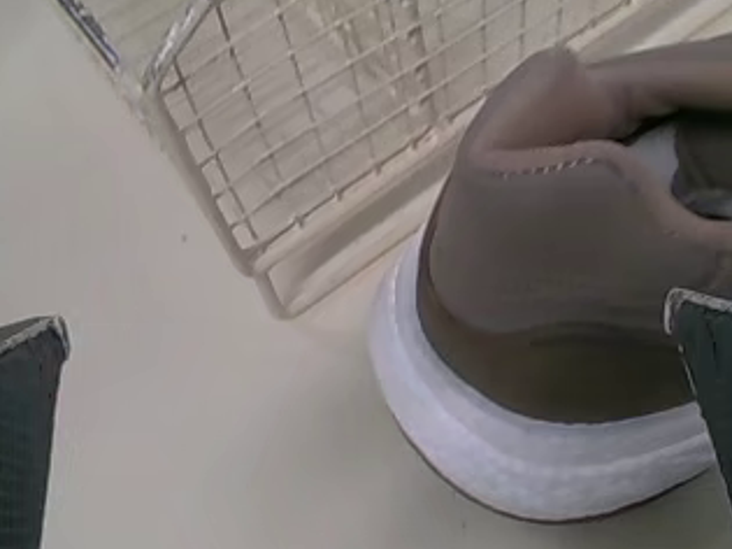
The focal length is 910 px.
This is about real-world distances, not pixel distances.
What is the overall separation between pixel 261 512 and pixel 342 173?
108mm

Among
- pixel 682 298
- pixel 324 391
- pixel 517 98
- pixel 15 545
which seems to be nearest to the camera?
pixel 15 545

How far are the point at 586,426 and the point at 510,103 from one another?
0.074 m

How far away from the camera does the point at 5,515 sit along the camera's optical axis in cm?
7.9

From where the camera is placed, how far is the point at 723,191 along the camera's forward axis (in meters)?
0.178

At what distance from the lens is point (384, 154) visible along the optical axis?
0.287 metres

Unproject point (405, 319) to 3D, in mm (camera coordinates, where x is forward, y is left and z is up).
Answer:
(234, -10, -12)

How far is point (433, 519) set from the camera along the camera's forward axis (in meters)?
0.227

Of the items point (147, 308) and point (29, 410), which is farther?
point (147, 308)

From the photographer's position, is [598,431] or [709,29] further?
[709,29]

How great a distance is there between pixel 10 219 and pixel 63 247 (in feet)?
0.086

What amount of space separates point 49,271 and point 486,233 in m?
0.174

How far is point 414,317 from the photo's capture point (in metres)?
0.232

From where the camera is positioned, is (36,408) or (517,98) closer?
(36,408)

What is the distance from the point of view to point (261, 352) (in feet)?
0.860

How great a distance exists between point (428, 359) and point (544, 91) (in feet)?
0.248

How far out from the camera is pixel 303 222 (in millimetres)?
273

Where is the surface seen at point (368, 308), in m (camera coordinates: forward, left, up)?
(0.264, 0.000, -0.010)

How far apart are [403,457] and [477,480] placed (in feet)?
0.081

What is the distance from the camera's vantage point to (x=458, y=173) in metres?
0.174

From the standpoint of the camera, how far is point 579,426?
0.203 m

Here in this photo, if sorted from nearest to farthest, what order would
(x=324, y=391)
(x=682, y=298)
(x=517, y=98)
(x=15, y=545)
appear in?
(x=15, y=545) < (x=682, y=298) < (x=517, y=98) < (x=324, y=391)

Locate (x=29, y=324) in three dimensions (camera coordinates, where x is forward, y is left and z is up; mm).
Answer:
(100, 38, -6)
